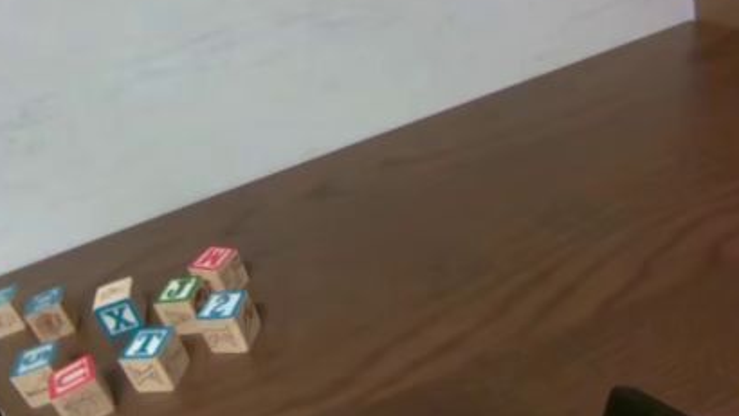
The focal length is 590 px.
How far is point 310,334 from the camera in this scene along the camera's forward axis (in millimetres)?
377

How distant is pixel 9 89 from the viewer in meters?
0.506

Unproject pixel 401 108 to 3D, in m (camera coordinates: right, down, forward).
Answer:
(0.031, -0.104, 0.634)

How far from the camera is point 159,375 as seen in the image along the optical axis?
1.158ft

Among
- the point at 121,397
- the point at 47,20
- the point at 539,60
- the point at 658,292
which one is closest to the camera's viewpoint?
the point at 658,292

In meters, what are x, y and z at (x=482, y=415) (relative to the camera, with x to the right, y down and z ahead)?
(0.055, 0.103, 0.294)

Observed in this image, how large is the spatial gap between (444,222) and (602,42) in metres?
0.347

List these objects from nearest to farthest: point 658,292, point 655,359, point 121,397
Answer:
point 655,359 → point 658,292 → point 121,397

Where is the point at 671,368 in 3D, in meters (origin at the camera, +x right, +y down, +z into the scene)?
(0.142, 0.077, 0.295)

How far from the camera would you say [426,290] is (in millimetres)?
389

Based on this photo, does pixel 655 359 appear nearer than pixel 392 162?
Yes

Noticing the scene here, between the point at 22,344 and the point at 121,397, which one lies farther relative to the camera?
the point at 22,344

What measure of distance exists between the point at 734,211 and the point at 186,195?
0.465 metres

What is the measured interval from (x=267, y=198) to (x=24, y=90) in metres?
0.248

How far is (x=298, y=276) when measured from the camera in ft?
1.443

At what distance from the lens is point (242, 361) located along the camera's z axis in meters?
0.369

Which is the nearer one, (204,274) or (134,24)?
(204,274)

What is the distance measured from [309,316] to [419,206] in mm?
142

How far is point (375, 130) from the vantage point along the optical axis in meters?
0.636

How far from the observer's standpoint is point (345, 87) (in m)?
0.605

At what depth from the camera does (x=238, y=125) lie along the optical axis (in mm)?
586

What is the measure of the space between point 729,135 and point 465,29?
0.857 ft

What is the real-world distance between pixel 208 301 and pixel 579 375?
0.226m
